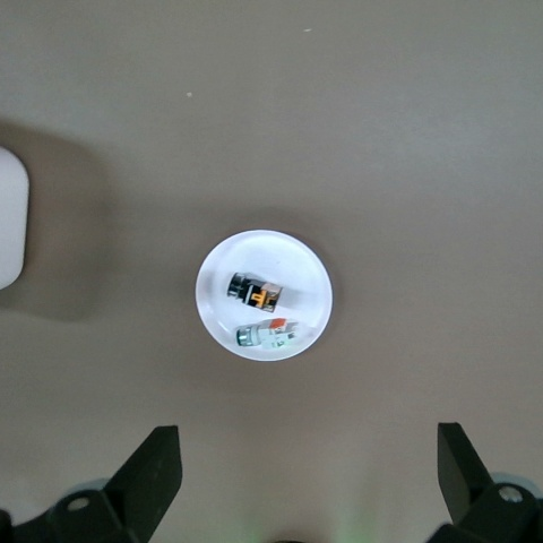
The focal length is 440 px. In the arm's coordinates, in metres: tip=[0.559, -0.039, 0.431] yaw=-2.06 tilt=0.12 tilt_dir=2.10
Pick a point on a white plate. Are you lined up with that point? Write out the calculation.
White plate: at (268, 255)
Where the gripper would land: (347, 247)
Error right in the image ≈ -0.105 m
Error up in the image ≈ -0.009 m
Image right, in the arm's axes = (cos(yaw), sin(yaw)) = (cos(-2.06), sin(-2.06)) = (-0.470, -0.883)
Image up, in the arm's axes = (-sin(yaw), cos(yaw)) = (0.883, -0.470)
Move = error right × image right + error up × image up = -0.105 × (-0.470, -0.883) + (-0.009) × (0.883, -0.470) = (0.041, 0.097) m
Goal = tip + move = (0.559, -0.039) + (0.041, 0.097) = (0.600, 0.058) m
Distance to move = √(0.041² + 0.097²) = 0.105 m
Lined up (within 0.02 m)? 0.105 ≥ 0.02, so no
